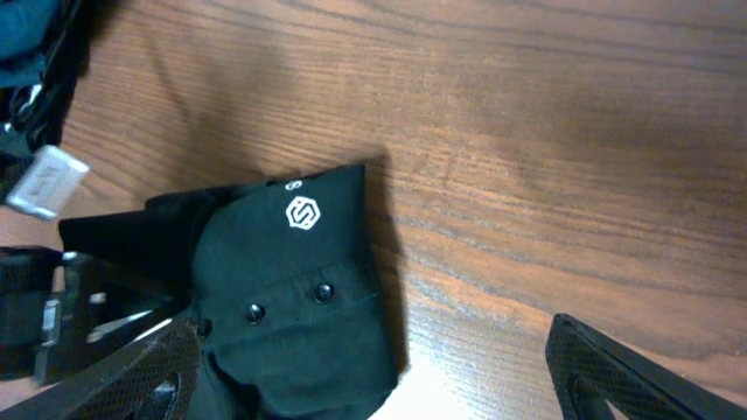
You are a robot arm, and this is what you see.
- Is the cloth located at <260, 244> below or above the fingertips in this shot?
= Above.
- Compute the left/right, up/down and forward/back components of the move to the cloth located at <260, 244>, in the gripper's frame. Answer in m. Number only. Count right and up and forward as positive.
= (-0.074, -0.056, 0.148)
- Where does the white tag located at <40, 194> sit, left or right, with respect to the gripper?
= left
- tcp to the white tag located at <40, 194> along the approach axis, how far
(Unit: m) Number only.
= 0.134
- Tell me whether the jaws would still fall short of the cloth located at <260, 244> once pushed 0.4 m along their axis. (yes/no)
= No.
